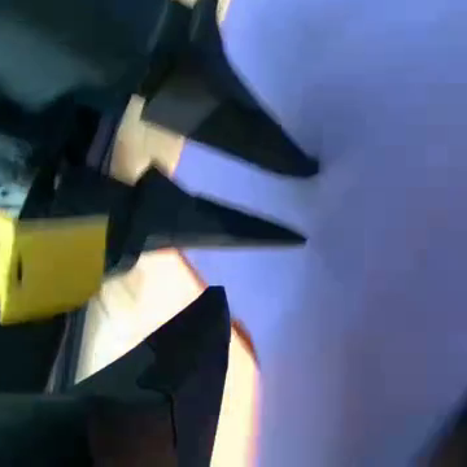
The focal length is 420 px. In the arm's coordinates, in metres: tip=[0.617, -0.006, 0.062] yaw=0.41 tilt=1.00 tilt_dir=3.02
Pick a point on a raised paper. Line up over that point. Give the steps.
Raised paper: pixel (443, 260)
Spot straight below the gripper: (418, 298)
Offset right in the picture ≈ 0.009 m
Offset up in the picture ≈ 0.013 m
Picture right, in the arm's axes = (cos(yaw), sin(yaw)) = (cos(0.41), sin(0.41)) = (0.917, 0.399)
Picture up, in the arm's axes = (-sin(yaw), cos(yaw)) = (-0.399, 0.917)
Move = offset right × picture right + offset up × picture up = 0.009 × (0.917, 0.399) + 0.013 × (-0.399, 0.917) = (0.003, 0.016) m
New position = tip + move = (0.617, -0.006) + (0.003, 0.016) = (0.620, 0.010) m
Distance to move = √(0.003² + 0.016²) = 0.016 m
Lined up before the move (within 0.02 m)? 0.016 < 0.02, so yes
